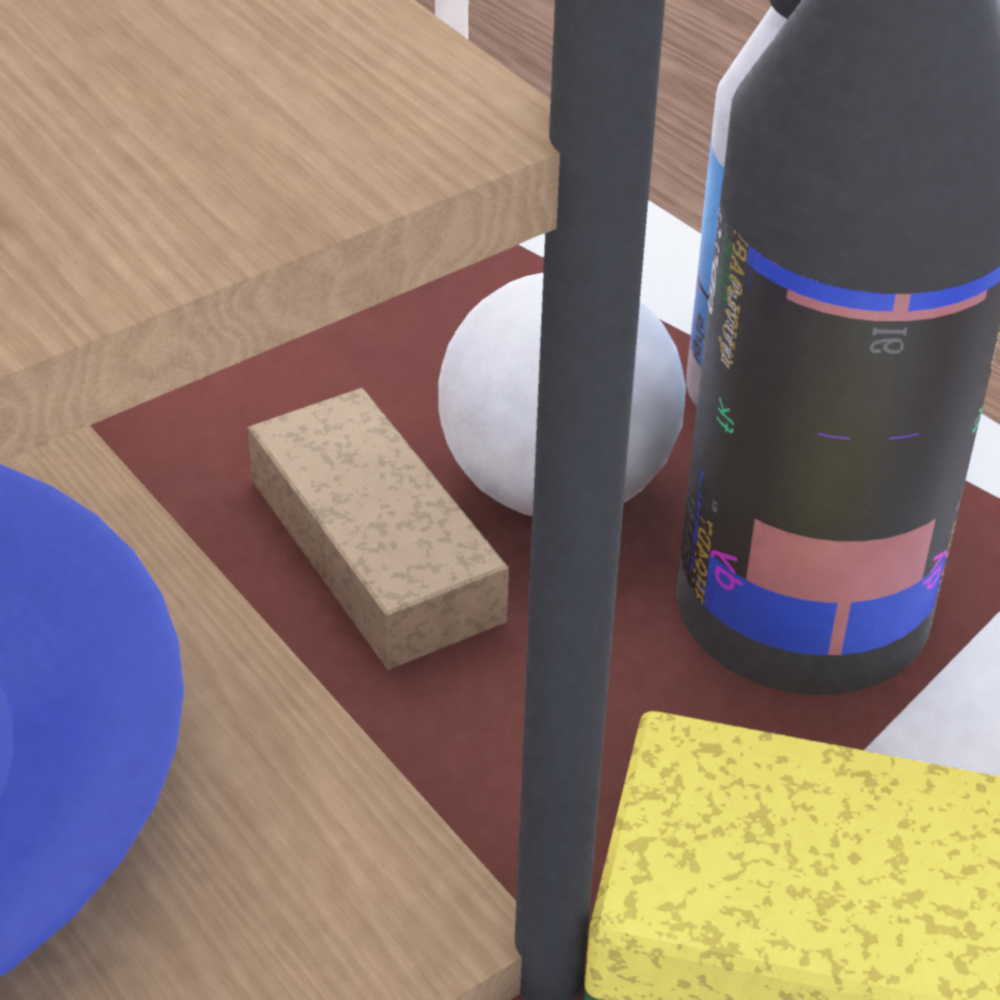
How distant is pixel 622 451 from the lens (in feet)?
1.152

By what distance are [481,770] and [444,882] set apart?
4.7 cm

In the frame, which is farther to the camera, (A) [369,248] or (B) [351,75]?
(B) [351,75]

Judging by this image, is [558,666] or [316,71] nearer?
[316,71]

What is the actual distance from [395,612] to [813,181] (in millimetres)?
157

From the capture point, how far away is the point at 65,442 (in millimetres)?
571

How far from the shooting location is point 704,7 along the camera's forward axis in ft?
7.131

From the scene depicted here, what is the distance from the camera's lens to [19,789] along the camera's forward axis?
0.475 meters

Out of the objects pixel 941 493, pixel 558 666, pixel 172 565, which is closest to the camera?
pixel 558 666

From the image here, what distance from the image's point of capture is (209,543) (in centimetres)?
56.3

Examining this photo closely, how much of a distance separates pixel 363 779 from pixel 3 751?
0.084 metres

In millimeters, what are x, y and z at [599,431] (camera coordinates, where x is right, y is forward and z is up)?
(17, 344, 11)

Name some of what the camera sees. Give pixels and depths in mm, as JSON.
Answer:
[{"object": "box", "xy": [378, 527], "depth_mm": 538}]

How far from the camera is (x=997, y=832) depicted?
1.499 feet

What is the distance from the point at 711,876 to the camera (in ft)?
1.465

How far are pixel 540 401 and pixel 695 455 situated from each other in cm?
17.1

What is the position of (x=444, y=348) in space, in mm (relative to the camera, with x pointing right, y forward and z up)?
(-17, 627, 46)

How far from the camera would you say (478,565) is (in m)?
0.528
